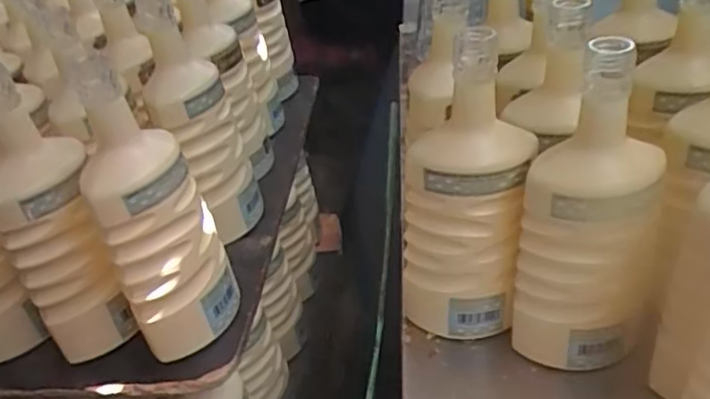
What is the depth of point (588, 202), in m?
0.425
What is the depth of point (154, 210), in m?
0.454
